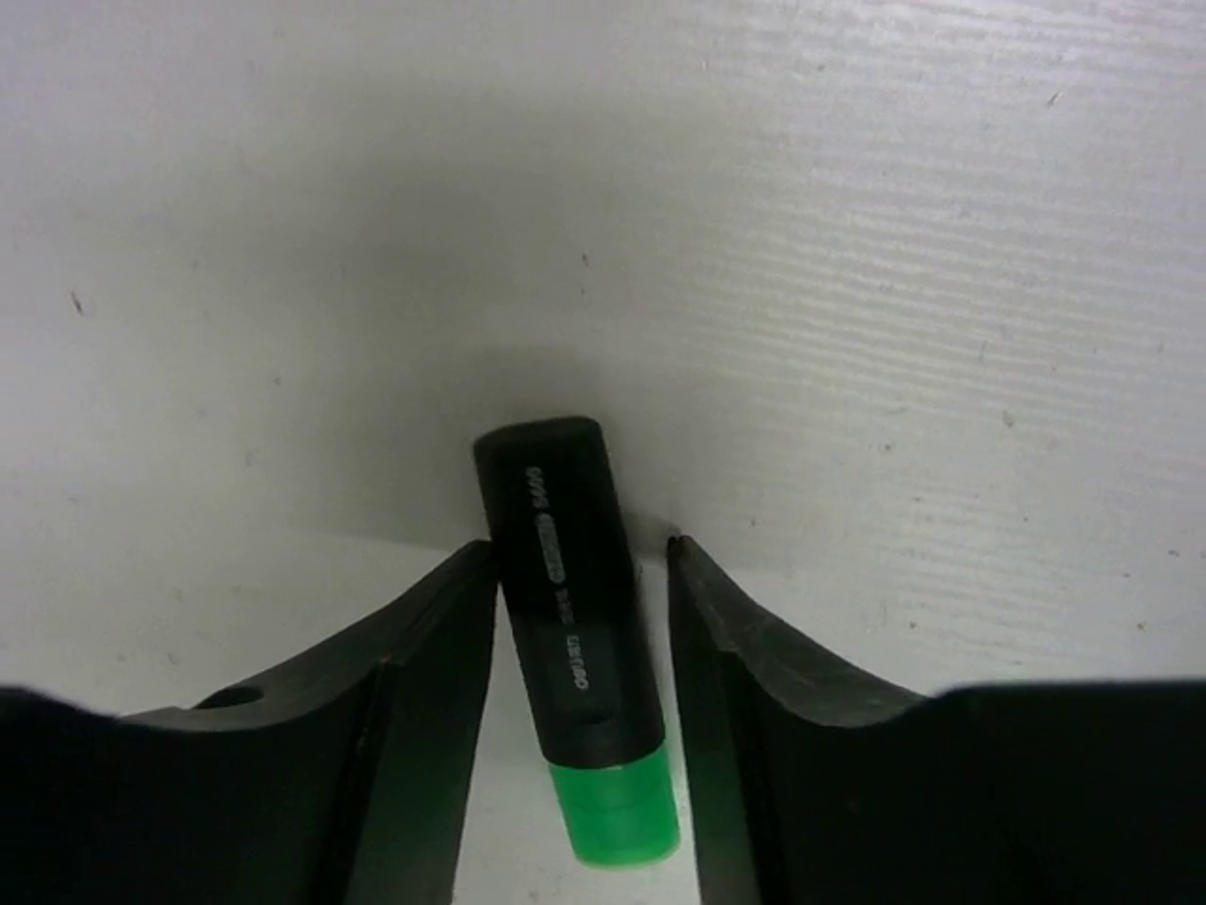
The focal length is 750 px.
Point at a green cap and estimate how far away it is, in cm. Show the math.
Location: (617, 809)
Opposite edges: (566, 821), (673, 801)
Size in the image = sqrt((673 - 566)^2 + (821 - 801)^2) = 109 px
Physical size ≈ 2.4 cm
Distance = focal length * physical size / size in the image = 750 * 2.4 / 109 = 16.5 cm
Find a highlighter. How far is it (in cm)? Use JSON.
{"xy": [551, 500], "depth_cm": 13.5}
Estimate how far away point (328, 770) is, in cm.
6.0
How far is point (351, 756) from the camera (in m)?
0.07
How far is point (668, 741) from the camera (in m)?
0.17
